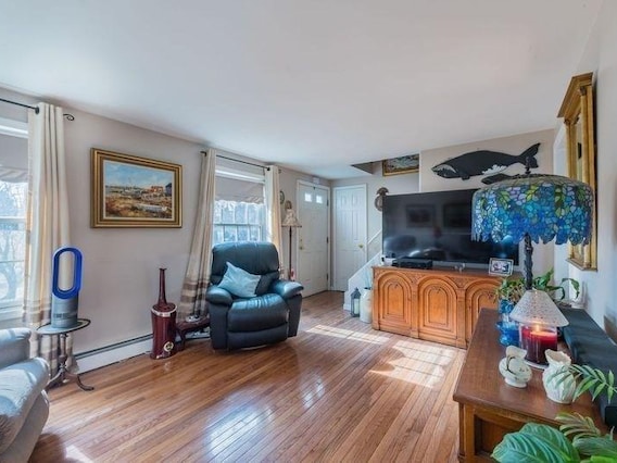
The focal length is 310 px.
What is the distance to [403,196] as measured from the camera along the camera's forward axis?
383 cm

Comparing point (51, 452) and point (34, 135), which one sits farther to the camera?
point (34, 135)

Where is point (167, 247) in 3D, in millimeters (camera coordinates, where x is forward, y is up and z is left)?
(3353, -173, 1539)

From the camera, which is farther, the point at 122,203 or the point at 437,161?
the point at 437,161

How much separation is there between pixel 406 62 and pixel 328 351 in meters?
2.60

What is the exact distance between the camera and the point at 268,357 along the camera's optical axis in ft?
9.68

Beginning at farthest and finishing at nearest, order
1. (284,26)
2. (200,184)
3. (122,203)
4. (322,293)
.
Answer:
(322,293)
(200,184)
(122,203)
(284,26)

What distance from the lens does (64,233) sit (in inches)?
99.6

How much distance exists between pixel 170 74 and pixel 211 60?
14.7 inches

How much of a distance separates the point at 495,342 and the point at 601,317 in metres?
0.52

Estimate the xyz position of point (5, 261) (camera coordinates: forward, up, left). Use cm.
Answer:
(242, -24, 238)

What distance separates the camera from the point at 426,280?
3.38 m

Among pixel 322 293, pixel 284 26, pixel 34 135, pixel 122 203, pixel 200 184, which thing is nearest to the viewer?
pixel 284 26

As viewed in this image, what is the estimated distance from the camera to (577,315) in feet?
4.72

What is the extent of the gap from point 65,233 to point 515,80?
145 inches

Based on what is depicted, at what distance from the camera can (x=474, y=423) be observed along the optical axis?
36.8 inches

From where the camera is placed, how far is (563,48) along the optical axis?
1.81m

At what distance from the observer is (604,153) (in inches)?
54.7

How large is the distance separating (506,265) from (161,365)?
11.1 ft

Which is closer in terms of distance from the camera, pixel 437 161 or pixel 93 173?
pixel 93 173

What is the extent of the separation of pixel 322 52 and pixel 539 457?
1.98 m

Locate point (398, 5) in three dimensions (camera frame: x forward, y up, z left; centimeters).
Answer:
(145, 107, -43)

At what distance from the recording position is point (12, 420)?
4.39 feet
